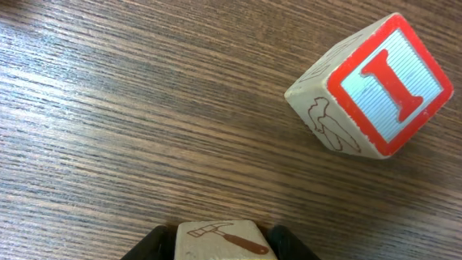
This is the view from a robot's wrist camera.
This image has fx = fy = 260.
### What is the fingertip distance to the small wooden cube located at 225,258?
2.4 cm.

